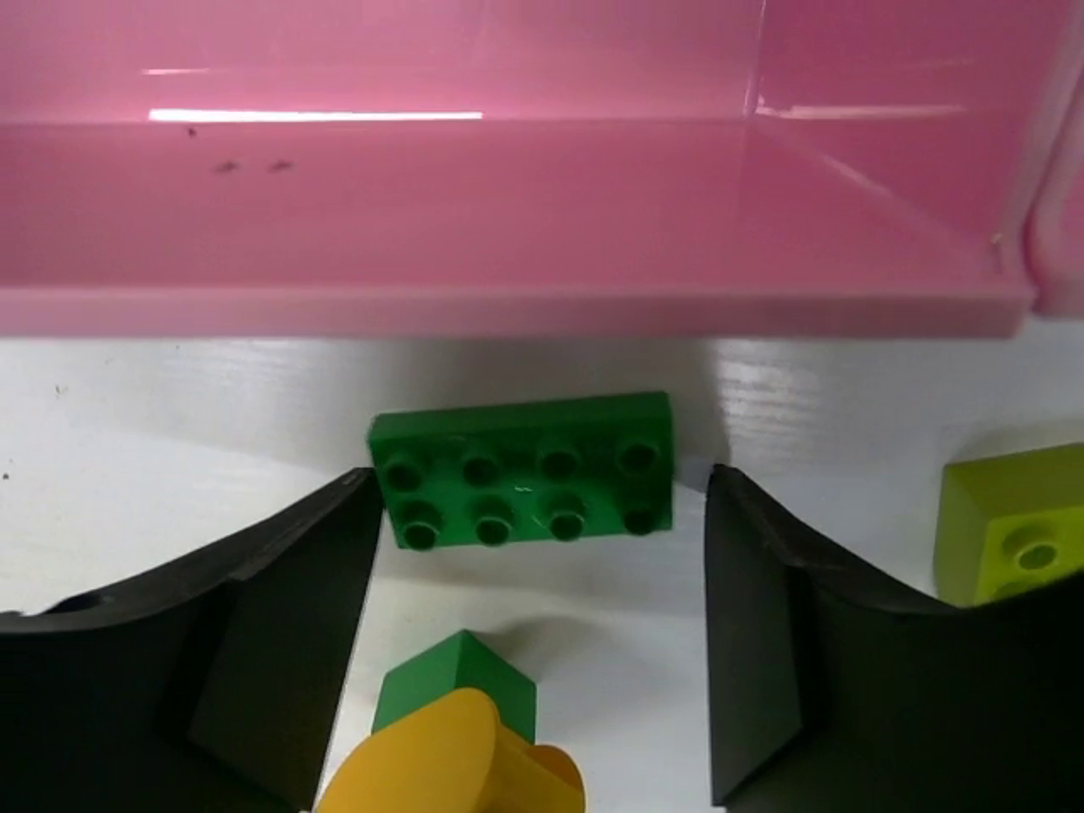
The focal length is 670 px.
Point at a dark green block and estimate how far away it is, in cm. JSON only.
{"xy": [444, 678], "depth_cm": 17.1}
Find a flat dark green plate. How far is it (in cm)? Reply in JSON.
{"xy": [522, 471], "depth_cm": 13.9}
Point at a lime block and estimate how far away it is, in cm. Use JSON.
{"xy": [1013, 529], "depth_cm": 13.5}
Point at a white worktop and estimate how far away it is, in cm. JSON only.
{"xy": [170, 424], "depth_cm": 14.7}
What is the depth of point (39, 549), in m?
0.168
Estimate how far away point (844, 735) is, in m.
0.066
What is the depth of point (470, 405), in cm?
14.3
